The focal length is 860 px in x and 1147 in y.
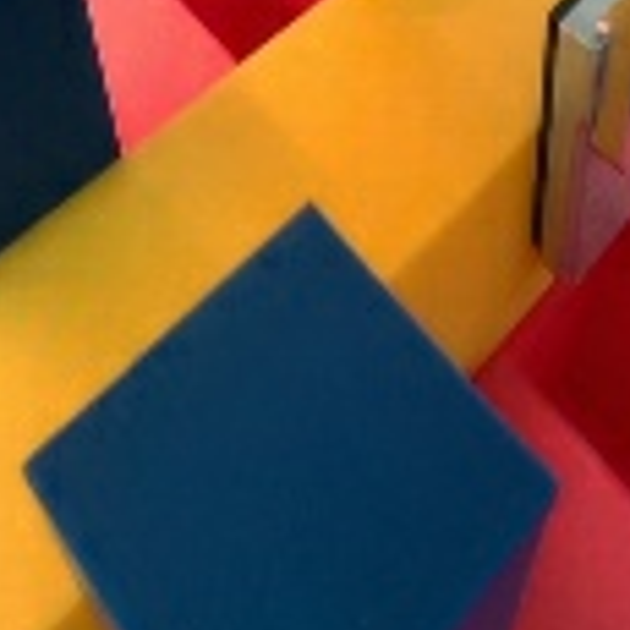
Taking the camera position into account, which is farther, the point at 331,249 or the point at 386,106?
the point at 386,106

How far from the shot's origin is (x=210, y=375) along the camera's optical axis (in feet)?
0.23

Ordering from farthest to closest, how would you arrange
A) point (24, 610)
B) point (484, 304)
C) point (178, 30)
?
point (178, 30)
point (484, 304)
point (24, 610)

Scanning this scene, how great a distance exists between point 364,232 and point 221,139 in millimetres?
22

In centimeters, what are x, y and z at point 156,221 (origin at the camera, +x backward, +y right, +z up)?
(-11.1, -2.0, 0.9)

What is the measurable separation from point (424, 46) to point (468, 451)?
0.231ft

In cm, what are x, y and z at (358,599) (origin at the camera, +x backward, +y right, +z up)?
(-6.1, 0.3, -1.5)

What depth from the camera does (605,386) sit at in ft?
0.58

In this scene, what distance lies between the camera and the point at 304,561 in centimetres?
6.3

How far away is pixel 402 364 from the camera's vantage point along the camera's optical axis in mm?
69

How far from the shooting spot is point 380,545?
6.3 centimetres

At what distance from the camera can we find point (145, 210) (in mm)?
112

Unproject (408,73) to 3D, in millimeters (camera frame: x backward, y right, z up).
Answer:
(-122, 13, 26)

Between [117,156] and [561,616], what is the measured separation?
76 millimetres

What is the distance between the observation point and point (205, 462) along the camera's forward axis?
66 mm

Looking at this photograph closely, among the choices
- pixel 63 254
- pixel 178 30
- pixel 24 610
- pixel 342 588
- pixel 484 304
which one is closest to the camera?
pixel 342 588

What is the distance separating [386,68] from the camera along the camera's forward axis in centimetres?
12.2

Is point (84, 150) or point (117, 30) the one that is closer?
point (84, 150)

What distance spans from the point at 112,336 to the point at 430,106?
0.05 metres

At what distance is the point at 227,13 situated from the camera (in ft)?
0.69

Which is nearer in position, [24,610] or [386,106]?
[24,610]
